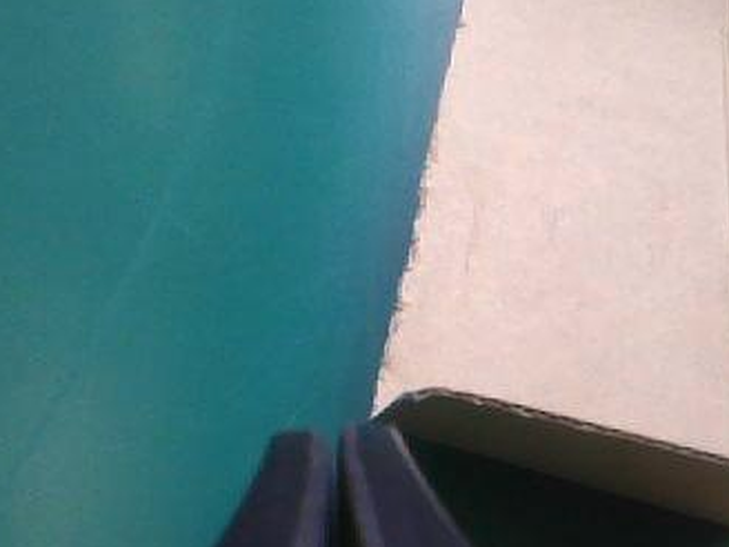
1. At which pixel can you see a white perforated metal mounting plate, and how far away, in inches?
No white perforated metal mounting plate in this image
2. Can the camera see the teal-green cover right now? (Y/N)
Y
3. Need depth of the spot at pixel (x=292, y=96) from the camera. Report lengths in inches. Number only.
16.4
